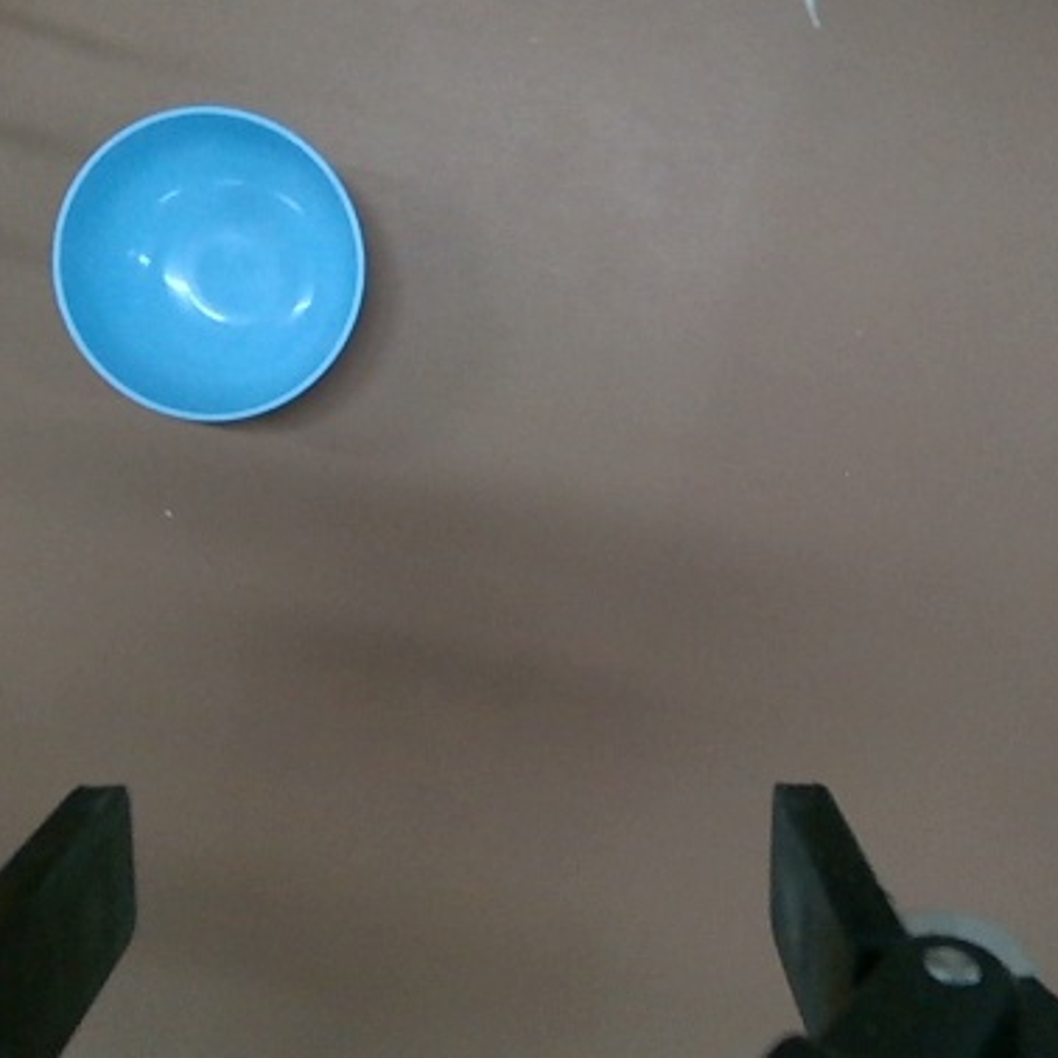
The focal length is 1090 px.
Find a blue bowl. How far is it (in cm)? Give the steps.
Location: (208, 233)
Endpoints: (208, 107), (208, 421)
Size in the image = 421 − 107 = 314 px
True size ≈ 13.6 cm
Depth = focal length × true size / size in the image = 1090 × 13.6 / 314 = 47.2 cm
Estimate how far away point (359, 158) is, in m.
0.512
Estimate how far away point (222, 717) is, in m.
0.534
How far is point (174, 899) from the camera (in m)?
0.541
